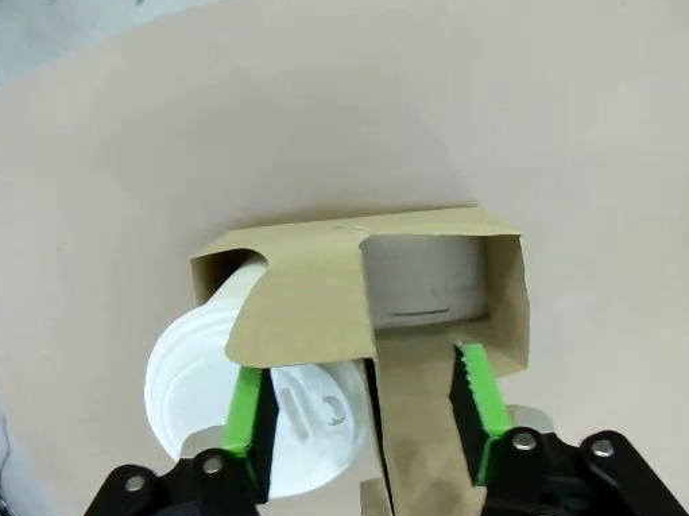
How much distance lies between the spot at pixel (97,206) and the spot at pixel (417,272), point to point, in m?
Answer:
0.243 m.
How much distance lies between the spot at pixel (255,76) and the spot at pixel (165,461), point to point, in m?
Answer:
0.319 m.
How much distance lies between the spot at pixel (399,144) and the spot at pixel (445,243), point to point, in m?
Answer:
0.076 m.
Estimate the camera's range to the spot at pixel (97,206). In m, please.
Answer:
0.336 m.
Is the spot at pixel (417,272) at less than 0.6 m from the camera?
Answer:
Yes.
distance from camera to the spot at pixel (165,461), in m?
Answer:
0.374 m.
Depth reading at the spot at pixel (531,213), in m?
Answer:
0.337 m.
